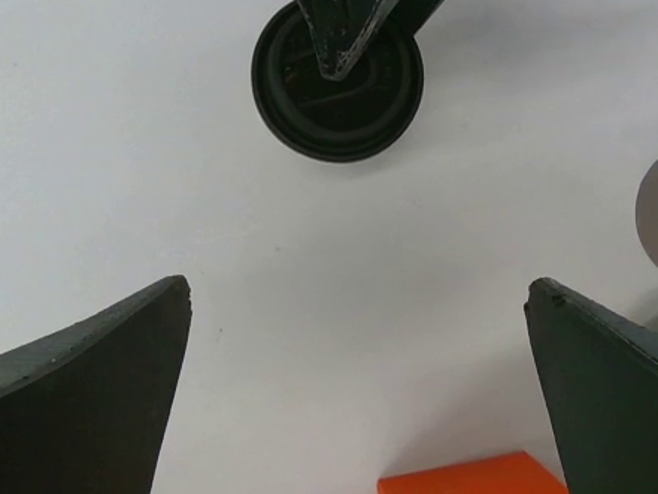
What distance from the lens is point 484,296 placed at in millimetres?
406

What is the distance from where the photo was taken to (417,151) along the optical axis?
0.400 meters

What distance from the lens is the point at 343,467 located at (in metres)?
0.399

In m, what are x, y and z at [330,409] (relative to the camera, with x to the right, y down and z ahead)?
(0.001, 0.109, 0.397)

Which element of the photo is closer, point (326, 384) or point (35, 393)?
point (35, 393)

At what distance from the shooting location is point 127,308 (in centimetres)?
12.1

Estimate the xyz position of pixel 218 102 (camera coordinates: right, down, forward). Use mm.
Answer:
(-73, -96, 386)

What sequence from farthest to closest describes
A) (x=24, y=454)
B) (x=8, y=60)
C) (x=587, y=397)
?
(x=8, y=60) > (x=587, y=397) > (x=24, y=454)

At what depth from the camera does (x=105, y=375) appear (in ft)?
0.343

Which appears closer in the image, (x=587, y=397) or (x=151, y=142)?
(x=587, y=397)

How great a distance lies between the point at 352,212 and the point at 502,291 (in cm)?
12.0

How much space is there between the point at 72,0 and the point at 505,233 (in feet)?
1.074

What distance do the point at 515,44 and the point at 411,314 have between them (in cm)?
20.6

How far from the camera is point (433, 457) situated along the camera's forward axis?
0.404 meters

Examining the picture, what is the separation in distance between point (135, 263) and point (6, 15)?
0.177 meters

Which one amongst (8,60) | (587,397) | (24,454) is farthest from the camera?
(8,60)

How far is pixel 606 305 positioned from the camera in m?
0.415

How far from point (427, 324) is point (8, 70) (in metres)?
0.318

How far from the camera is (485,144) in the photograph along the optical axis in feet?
1.325

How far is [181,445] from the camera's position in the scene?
38.8 cm

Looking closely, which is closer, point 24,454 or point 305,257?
point 24,454

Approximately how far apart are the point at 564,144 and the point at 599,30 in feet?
0.294

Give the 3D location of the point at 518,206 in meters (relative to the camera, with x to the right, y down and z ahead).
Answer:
(0.135, -0.029, 0.407)
